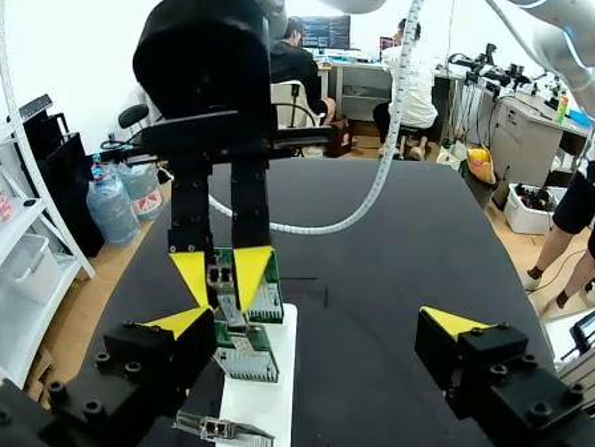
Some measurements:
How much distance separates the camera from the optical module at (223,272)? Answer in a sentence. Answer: The distance from the camera to the optical module at (223,272) comes out to 0.154 meters.
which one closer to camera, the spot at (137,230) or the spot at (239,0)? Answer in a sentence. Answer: Comparing how far the spot at (137,230) and the spot at (239,0) are from the camera, the nearer is the spot at (239,0).
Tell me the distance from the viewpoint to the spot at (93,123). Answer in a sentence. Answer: The photo places the spot at (93,123) at a depth of 1.616 meters.
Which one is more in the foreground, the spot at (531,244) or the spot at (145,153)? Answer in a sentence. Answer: Of the two, the spot at (531,244) and the spot at (145,153), the one nearest the camera is the spot at (145,153).
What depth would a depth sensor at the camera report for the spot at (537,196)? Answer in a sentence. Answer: In camera coordinates, the spot at (537,196) has a depth of 1.371 meters.
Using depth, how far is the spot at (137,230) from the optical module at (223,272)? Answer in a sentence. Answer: The estimated distance from the optical module at (223,272) to the spot at (137,230) is 1.734 meters.
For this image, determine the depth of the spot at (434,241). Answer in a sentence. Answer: The camera sees the spot at (434,241) at a depth of 0.452 meters.
